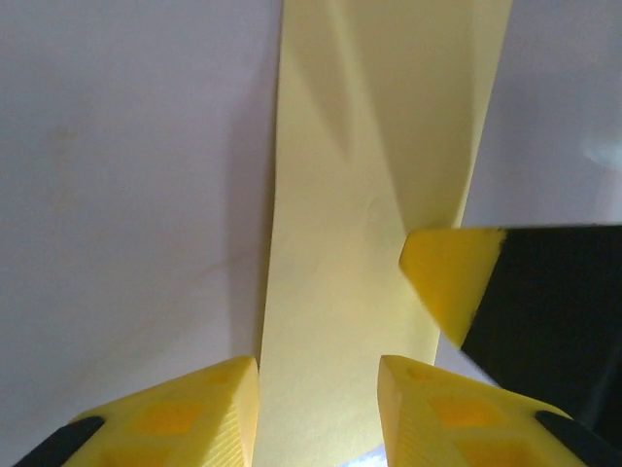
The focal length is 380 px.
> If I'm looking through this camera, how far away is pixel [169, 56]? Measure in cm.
Looks like 8.4 centimetres.
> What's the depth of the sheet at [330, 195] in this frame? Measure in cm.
Looks like 12.2 centimetres.
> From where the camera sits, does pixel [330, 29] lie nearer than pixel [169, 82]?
No
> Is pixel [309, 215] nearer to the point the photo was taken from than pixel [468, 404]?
No
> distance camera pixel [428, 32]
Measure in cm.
Estimated at 13.0 centimetres.
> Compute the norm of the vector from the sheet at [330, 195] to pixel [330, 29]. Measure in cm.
I get 4.8 centimetres.
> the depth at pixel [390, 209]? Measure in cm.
I'd estimate 14.0 centimetres.
